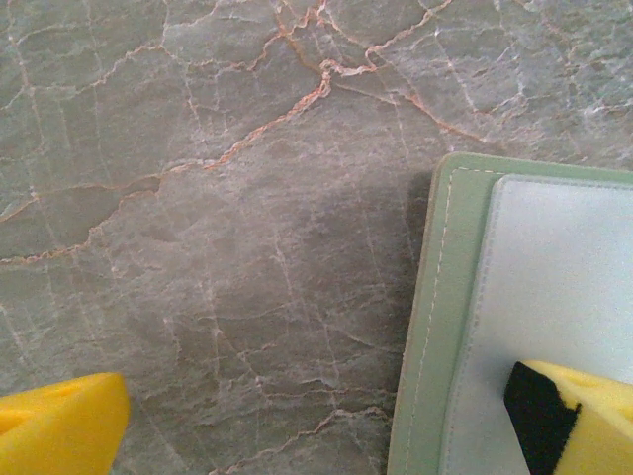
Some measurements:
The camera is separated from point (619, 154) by 0.097 m.
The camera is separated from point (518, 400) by 0.089 m.
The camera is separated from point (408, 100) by 0.101 m.
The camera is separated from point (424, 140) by 0.100 m.
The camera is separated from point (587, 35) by 0.097 m.
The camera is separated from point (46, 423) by 0.069 m.
